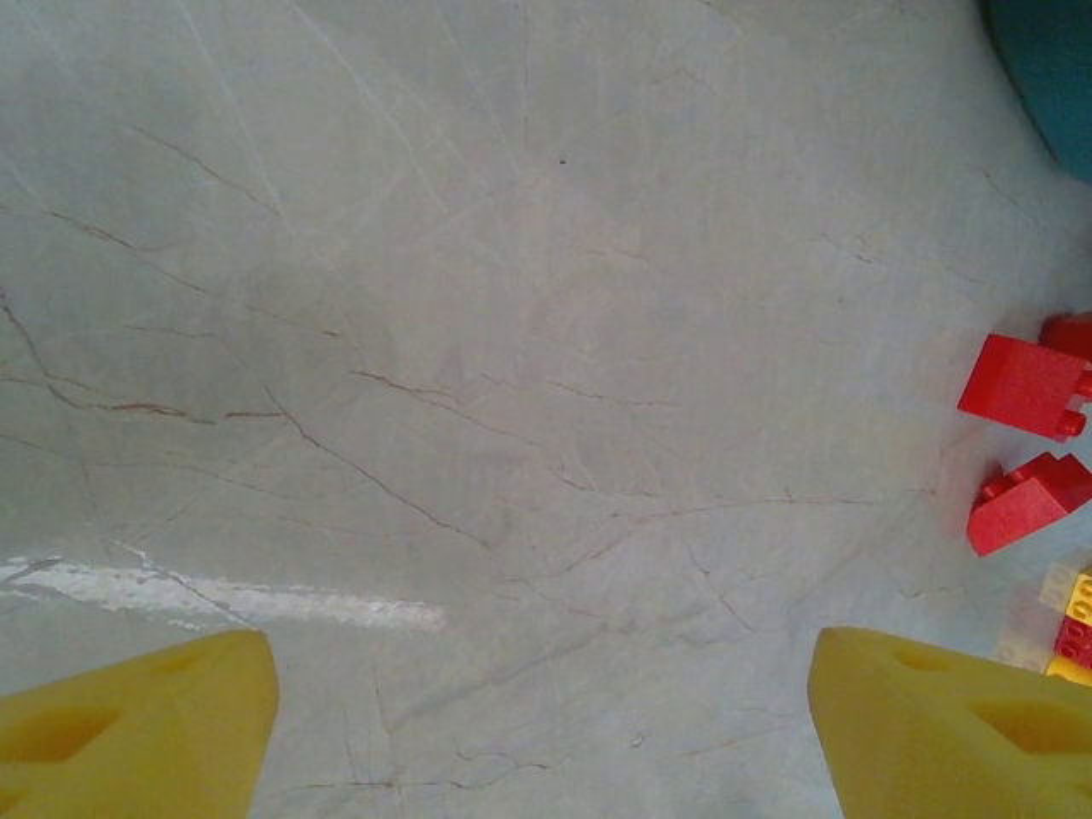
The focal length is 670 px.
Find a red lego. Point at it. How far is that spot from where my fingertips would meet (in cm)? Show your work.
Where the fingertips would meet: pixel (541, 665), depth ~ 9.3 cm
Red lego: pixel (1026, 384), depth ~ 24.3 cm
Ahead = object depth - fingertip depth = 24.3 - 9.3 = 15.0 cm
Right of the fingertips ~ 17.9 cm
Down from the fingertips ~ -4.5 cm
Straight-line distance = sqrt(ahead**2 + right**2 + down**2) = sqrt(15.0**2 + 17.9**2 + (-4.5)**2) = 23.8 cm
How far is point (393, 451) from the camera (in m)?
0.140
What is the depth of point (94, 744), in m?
0.061
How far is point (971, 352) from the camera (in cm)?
25.7
